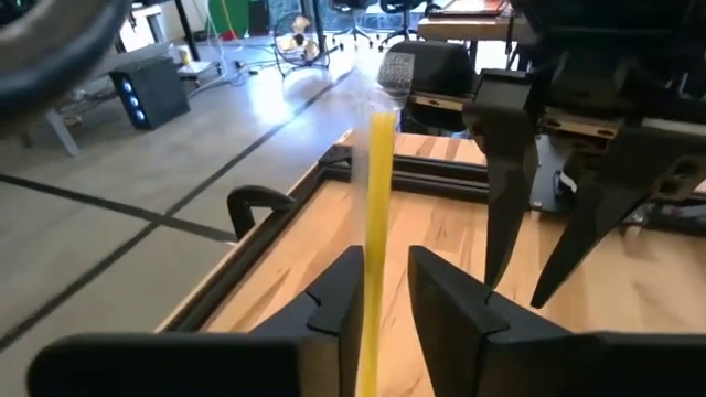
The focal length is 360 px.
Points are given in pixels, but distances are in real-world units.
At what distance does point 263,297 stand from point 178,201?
1.986m

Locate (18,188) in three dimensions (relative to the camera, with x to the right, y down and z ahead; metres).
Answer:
(-2.316, -0.096, 2.429)

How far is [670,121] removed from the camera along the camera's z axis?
12.3 cm

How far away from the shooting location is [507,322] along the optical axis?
0.062 meters

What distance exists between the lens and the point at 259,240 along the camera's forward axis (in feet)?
1.487

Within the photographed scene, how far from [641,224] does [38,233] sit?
2.630 meters

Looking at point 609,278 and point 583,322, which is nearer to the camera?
point 583,322

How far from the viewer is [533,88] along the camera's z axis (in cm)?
14.4

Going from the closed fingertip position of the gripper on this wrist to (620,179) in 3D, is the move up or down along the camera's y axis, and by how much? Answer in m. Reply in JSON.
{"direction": "up", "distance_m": 0.027}

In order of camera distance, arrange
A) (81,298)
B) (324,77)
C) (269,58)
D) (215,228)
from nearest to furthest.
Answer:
(81,298)
(215,228)
(324,77)
(269,58)

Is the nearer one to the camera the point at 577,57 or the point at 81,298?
the point at 577,57

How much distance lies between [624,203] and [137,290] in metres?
1.815

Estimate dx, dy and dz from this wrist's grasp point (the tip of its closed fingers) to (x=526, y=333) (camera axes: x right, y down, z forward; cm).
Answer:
(1.8, 0.2, -5.2)

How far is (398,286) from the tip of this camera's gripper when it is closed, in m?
0.291

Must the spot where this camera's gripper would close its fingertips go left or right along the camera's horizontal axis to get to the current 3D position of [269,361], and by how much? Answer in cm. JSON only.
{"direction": "left", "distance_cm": 1.9}

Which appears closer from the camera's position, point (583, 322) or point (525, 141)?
point (525, 141)

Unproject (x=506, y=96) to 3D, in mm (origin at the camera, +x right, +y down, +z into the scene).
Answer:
(63, -44, 147)

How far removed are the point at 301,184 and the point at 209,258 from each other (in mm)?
1326

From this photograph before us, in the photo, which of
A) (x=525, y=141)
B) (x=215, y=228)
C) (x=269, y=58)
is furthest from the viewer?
(x=269, y=58)

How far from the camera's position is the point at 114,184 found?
235.5 centimetres

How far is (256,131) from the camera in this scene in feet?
9.399

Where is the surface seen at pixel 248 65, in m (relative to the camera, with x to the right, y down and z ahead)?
(-1.260, -1.612, 4.206)

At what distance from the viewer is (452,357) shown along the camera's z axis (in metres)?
0.071

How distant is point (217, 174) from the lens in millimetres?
2361

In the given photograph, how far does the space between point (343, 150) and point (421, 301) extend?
534mm

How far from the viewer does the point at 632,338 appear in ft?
0.116

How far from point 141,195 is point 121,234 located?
1.252 ft
